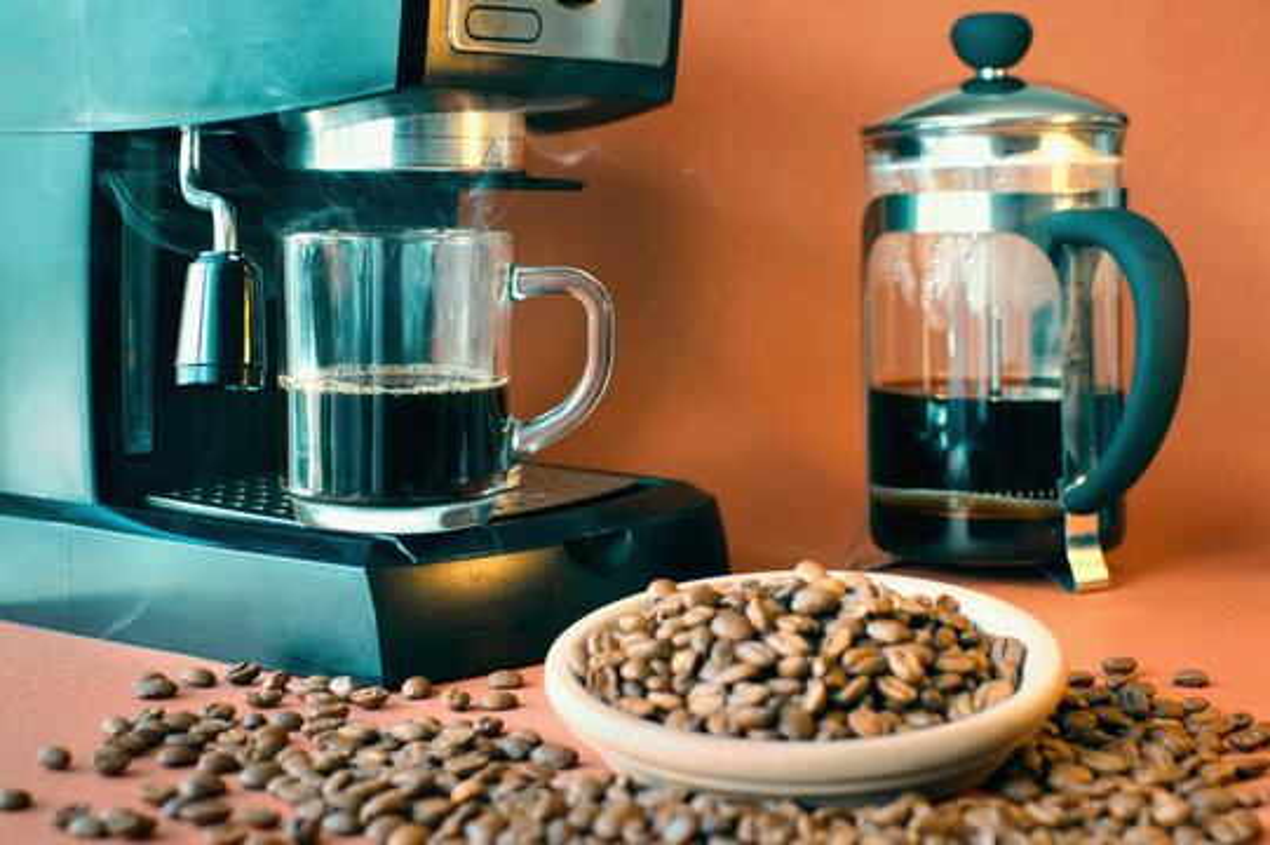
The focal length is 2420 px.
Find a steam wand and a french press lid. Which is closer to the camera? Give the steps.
Steam wand: pixel (219, 294), depth ≈ 79.4 cm
French press lid: pixel (994, 111), depth ≈ 89.5 cm
Compare the depths: 79.4 < 89.5
Answer: steam wand
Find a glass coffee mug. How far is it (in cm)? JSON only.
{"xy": [414, 374], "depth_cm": 81.8}
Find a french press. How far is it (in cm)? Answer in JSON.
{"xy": [1010, 320], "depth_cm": 93.7}
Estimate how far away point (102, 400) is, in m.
0.85
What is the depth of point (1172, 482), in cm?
109.0
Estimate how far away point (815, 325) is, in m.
1.11
